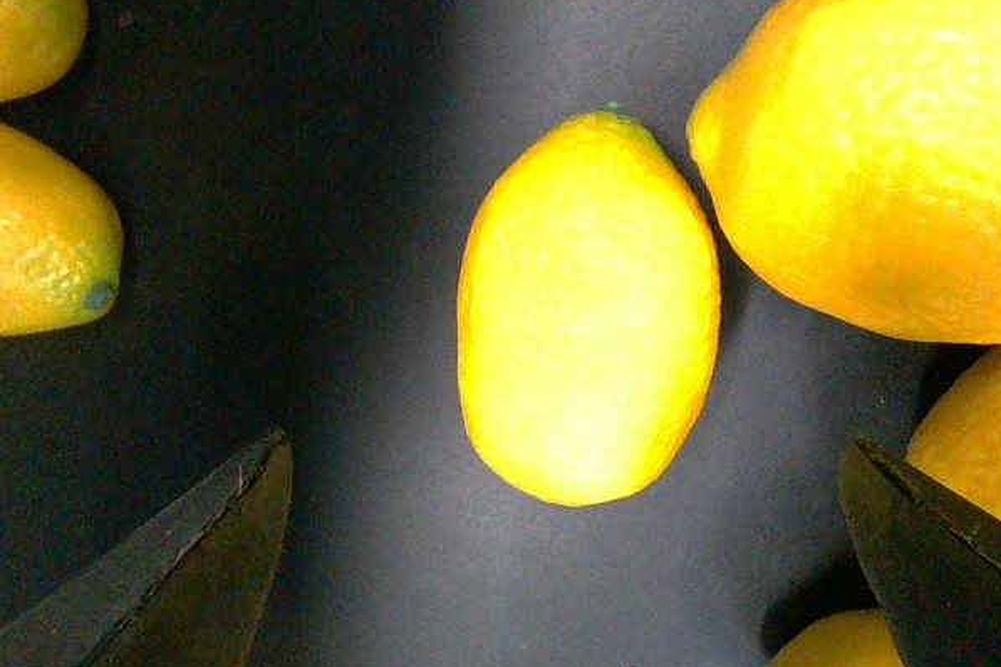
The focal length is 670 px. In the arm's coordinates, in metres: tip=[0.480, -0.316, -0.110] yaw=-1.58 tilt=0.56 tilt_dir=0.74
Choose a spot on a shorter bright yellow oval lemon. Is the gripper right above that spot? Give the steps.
Shorter bright yellow oval lemon: at (589, 282)
Going straight down, the gripper lands at: (606, 414)
Error right in the image ~ -0.003 m
Error up in the image ~ 0.025 m
Image right, in the arm's axes = (cos(yaw), sin(yaw)) = (cos(-1.58), sin(-1.58)) = (-0.009, -1.000)
Image up, in the arm's axes = (-sin(yaw), cos(yaw)) = (1.000, -0.009)
Move = error right * image right + error up * image up = -0.003 * (-0.009, -1.000) + 0.025 * (1.000, -0.009) = (0.025, 0.003) m
New position = tip + move = (0.480, -0.316) + (0.025, 0.003) = (0.505, -0.313) m
Length of the move = sqrt(0.025**2 + 0.003**2) = 0.025 m
Lined up (within 0.02 m)? 0.025 >= 0.02, so no
